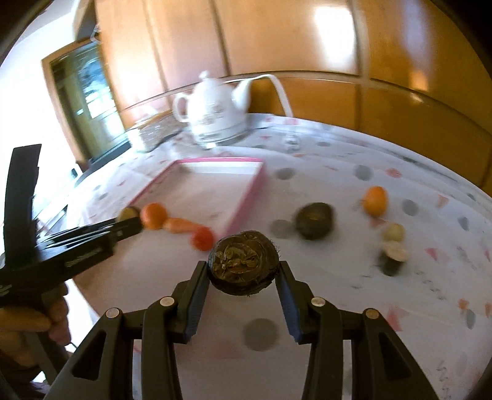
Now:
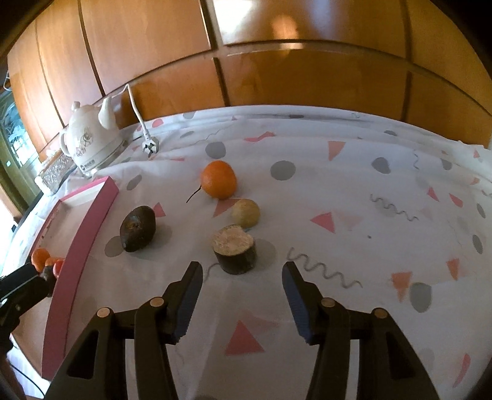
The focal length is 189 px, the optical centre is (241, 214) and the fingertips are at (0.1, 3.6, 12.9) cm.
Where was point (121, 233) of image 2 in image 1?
[296, 219]
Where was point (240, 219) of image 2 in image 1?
[398, 237]
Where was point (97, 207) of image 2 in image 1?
[256, 186]
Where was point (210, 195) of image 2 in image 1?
[367, 210]
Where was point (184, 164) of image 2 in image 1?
[337, 174]
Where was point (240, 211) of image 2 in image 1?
[398, 232]
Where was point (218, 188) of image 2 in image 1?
[378, 208]
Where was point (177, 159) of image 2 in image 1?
[331, 168]
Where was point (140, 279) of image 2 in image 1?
[316, 265]
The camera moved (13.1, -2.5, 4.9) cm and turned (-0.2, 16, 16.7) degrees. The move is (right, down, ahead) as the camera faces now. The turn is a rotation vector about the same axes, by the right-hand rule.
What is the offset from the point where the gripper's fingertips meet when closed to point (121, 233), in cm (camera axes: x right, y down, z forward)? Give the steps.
Same point in image 1: (296, 219)
Lens distortion: too large to triangulate
Estimated depth ≈ 16.6 cm
Right of the camera ≈ -12.4 cm
Down from the camera ≈ 1.9 cm
From the fingertips = (right, down, depth) - fingertips = (-12.4, 1.9, 16.6) - (0.1, 3.6, 12.9) = (-12.5, -1.7, 3.7) cm
Between the fingers? no
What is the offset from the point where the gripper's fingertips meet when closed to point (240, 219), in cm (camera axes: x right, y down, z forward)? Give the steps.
Same point in image 1: (398, 237)
Lens distortion: too large to triangulate
Estimated depth ≈ 16.8 cm
Right of the camera = (x - centre x) × depth / focal length = (240 - 241) × 16.8 / 189 = -0.1 cm
Down from the camera = (y - centre y) × depth / focal length = (219 - 214) × 16.8 / 189 = 0.4 cm
From the fingertips = (right, down, depth) - fingertips = (-0.1, 0.4, 16.8) - (0.1, 3.6, 12.9) = (-0.2, -3.2, 3.9) cm
Between the fingers? no
